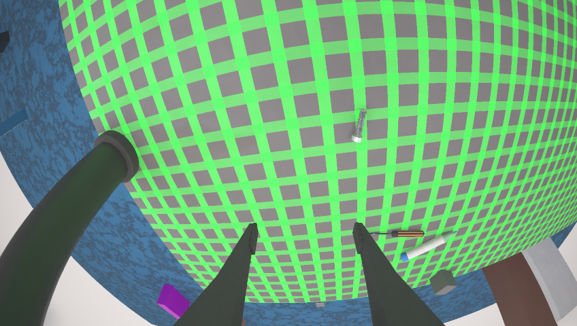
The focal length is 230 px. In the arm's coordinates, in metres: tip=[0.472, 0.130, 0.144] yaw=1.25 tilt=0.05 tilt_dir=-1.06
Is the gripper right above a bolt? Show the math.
Bolt: at (359, 126)
Where the gripper would land: (305, 130)
Gap right in the picture ≈ 0.063 m
Gap up in the picture ≈ 0.011 m
Picture right, in the arm's axes = (cos(yaw), sin(yaw)) = (cos(1.25), sin(1.25)) = (0.315, 0.949)
Picture up, in the arm's axes = (-sin(yaw), cos(yaw)) = (-0.949, 0.315)
Move = gap right · picture right + gap up · picture up = 0.063 · (0.315, 0.949) + 0.011 · (-0.949, 0.315) = (0.009, 0.063) m
Goal = tip + move = (0.472, 0.130) + (0.009, 0.063) = (0.481, 0.193) m
Length of the move = √(0.009² + 0.063²) = 0.064 m
Lined up (within 0.02 m)? 0.064 ≥ 0.02, so no
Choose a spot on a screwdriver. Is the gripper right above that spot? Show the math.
Screwdriver: at (403, 233)
Where the gripper would land: (305, 130)
Gap right in the picture ≈ 0.176 m
Gap up in the picture ≈ -0.180 m
Picture right, in the arm's axes = (cos(yaw), sin(yaw)) = (cos(1.25), sin(1.25)) = (0.315, 0.949)
Picture up, in the arm's axes = (-sin(yaw), cos(yaw)) = (-0.949, 0.315)
Move = gap right · picture right + gap up · picture up = 0.176 · (0.315, 0.949) + (-0.180) · (-0.949, 0.315) = (0.226, 0.110) m
Goal = tip + move = (0.472, 0.130) + (0.226, 0.110) = (0.698, 0.240) m
Length of the move = √(0.226² + 0.110²) = 0.251 m
Lined up (within 0.02 m)? 0.251 ≥ 0.02, so no
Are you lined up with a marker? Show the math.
Marker: at (426, 246)
Where the gripper would land: (305, 130)
Gap right in the picture ≈ 0.240 m
Gap up in the picture ≈ -0.221 m
Picture right, in the arm's axes = (cos(yaw), sin(yaw)) = (cos(1.25), sin(1.25)) = (0.315, 0.949)
Picture up, in the arm's axes = (-sin(yaw), cos(yaw)) = (-0.949, 0.315)
Move = gap right · picture right + gap up · picture up = 0.240 · (0.315, 0.949) + (-0.221) · (-0.949, 0.315) = (0.285, 0.158) m
Goal = tip + move = (0.472, 0.130) + (0.285, 0.158) = (0.757, 0.288) m
Length of the move = √(0.285² + 0.158²) = 0.326 m
Lined up (within 0.02 m)? 0.326 ≥ 0.02, so no
